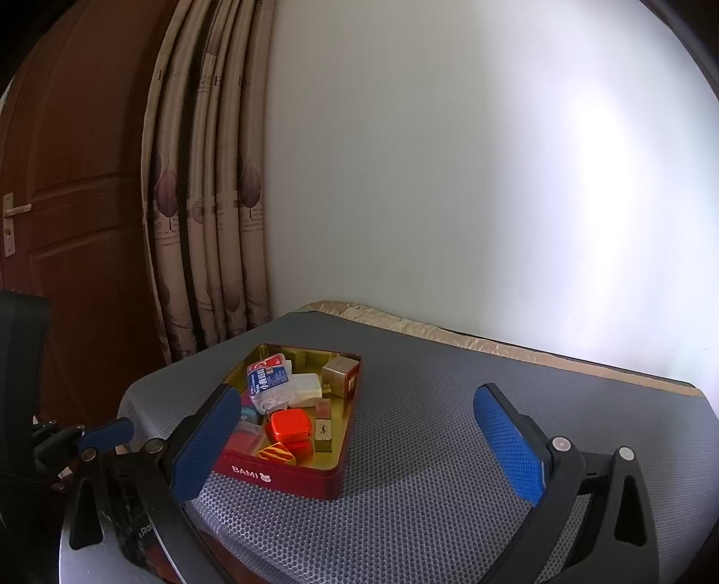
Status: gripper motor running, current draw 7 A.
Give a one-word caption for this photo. Tabletop
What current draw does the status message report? 7 A
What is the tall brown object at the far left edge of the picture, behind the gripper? It is a brown door with a metal handle.
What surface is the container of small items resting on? A table with a grey textured cover
Is it the case that point x=579, y=391 is closer to the camera than the white wall located at x=450, y=179? (yes/no) yes
How far is it from the white wall located at x=450, y=179 over to point x=391, y=446? 54.3 centimetres
How far away does point x=391, y=446 sit from the point where this was shot? 33.0 centimetres
What's the distance from my viewpoint to point x=267, y=278? 95.7 centimetres
